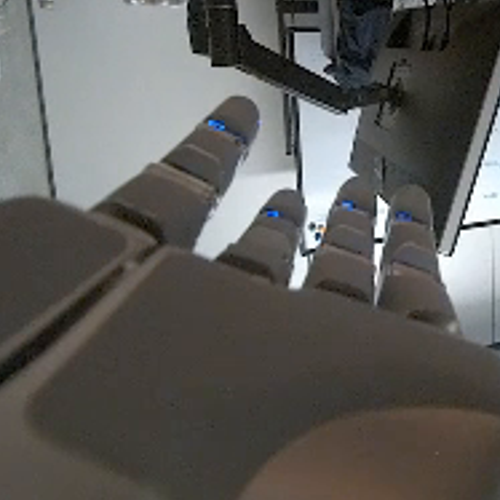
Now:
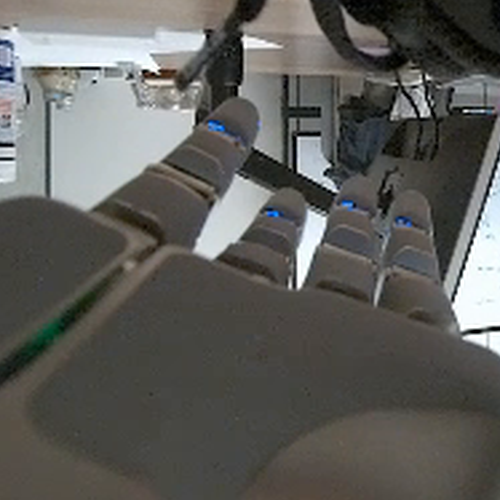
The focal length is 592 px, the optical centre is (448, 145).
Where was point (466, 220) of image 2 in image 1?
[484, 112]
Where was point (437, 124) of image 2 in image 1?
[447, 11]
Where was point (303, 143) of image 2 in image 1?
[301, 38]
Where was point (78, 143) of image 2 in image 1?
[67, 43]
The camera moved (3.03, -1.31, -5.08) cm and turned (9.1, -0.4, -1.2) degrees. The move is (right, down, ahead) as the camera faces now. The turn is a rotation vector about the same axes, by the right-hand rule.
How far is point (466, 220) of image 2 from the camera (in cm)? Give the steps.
In image 1: (484, 112)
Lens distortion: small, but non-square pixels can throw off triangulation
Depth by eye ≈ 90.6 cm
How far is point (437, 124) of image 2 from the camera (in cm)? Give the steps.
In image 1: (447, 11)
Lens distortion: small, but non-square pixels can throw off triangulation
Depth by eye ≈ 112.1 cm
